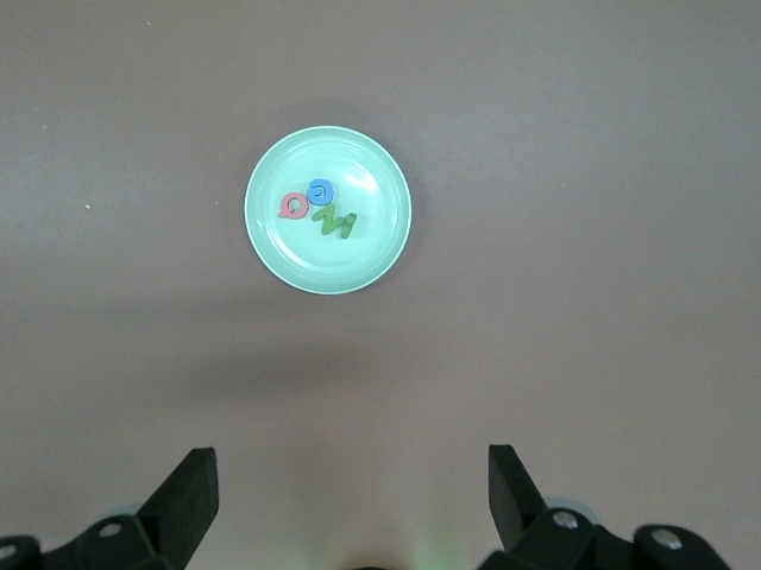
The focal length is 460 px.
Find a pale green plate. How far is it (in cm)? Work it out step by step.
Pixel: (326, 258)
Edges: (328, 126), (328, 293)
Span in the image = 293 − 126 = 167 px
Real span ≈ 19.9 cm
Distance = focal length × real span ÷ span in the image = 460 × 19.9 ÷ 167 = 54.8 cm
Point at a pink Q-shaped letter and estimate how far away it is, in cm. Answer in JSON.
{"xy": [287, 210], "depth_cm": 56.3}
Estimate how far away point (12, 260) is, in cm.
58.5
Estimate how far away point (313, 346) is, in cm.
59.6
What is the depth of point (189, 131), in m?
0.556
